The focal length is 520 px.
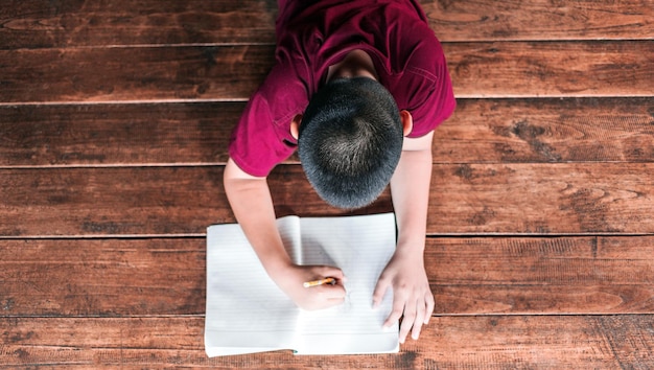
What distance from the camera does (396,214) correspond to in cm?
88

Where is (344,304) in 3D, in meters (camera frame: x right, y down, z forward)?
(0.03, 0.20, 0.85)

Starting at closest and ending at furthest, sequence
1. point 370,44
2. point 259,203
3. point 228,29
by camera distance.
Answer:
point 370,44 → point 259,203 → point 228,29

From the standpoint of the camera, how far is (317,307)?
82 cm

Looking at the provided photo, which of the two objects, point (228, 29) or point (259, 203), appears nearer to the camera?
point (259, 203)

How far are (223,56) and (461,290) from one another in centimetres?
62

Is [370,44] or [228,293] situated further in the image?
[228,293]

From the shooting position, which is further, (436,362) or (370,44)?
(436,362)

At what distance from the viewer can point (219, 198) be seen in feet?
3.02

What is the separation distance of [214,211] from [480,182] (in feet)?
1.57

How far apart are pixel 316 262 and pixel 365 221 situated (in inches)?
4.4

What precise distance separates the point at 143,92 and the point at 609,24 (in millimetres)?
913

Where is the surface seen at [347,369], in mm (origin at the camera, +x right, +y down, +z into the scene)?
(33, 303, 847)

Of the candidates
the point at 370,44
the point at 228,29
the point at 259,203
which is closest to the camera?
the point at 370,44

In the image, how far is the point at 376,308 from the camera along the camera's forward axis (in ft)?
2.76

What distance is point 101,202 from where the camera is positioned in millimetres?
933

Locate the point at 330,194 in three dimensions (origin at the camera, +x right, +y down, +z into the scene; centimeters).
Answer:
(0, 1, 58)

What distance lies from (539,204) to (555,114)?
0.18m

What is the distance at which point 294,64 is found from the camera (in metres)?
0.72

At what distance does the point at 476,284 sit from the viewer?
88cm

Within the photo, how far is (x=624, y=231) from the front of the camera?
2.96 feet

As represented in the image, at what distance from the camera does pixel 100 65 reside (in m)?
1.00

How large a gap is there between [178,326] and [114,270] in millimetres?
153
